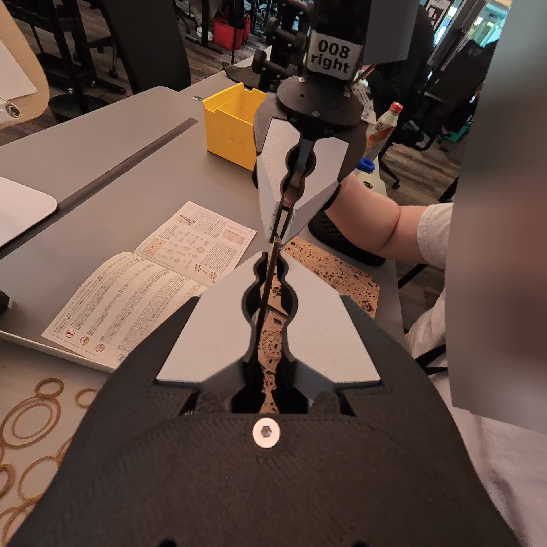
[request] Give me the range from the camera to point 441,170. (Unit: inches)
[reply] Around 124.2 inches.
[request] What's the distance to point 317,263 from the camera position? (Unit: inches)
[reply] I'd say 17.1 inches.
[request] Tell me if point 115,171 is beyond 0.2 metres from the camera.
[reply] Yes.
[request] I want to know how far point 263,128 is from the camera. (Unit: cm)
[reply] Point 263,128 sits about 17.5 centimetres away.
